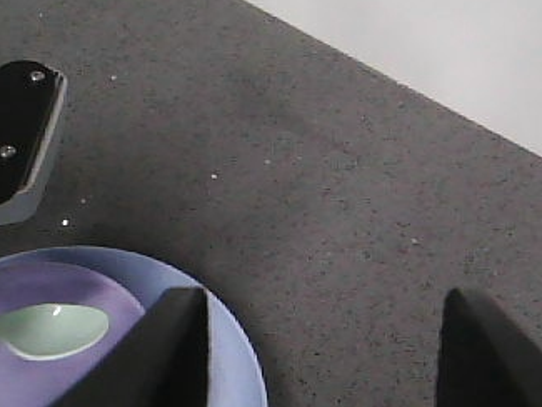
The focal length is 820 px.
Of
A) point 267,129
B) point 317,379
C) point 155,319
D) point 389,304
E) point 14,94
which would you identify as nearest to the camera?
point 155,319

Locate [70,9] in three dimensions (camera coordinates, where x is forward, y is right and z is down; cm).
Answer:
(70.4, -16.7, -16.4)

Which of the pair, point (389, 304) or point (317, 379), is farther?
point (389, 304)

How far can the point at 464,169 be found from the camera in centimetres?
62.6

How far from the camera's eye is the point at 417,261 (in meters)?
0.568

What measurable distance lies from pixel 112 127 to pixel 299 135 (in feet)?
0.456

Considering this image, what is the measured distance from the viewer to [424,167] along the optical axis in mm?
623

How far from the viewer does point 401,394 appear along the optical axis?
0.504m

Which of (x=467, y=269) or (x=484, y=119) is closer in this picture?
(x=467, y=269)

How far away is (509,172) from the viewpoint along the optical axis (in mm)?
629

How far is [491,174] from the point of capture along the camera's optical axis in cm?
62.6

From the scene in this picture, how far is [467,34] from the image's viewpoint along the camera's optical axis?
611mm

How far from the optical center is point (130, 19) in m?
0.703

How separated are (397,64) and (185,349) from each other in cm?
59.7

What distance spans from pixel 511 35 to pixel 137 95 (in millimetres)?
286

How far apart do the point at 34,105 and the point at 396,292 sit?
29.3cm

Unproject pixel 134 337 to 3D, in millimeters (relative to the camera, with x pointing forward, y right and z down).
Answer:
(102, -16, 16)

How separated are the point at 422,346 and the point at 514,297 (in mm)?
79

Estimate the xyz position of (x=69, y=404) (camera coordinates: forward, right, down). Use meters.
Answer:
(0.088, -0.020, 0.020)

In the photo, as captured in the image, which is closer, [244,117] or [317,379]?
[317,379]

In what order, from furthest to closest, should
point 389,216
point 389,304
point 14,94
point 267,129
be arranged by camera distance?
point 267,129 → point 389,216 → point 389,304 → point 14,94

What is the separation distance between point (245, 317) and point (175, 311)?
42.4cm

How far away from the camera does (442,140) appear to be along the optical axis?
2.110 feet
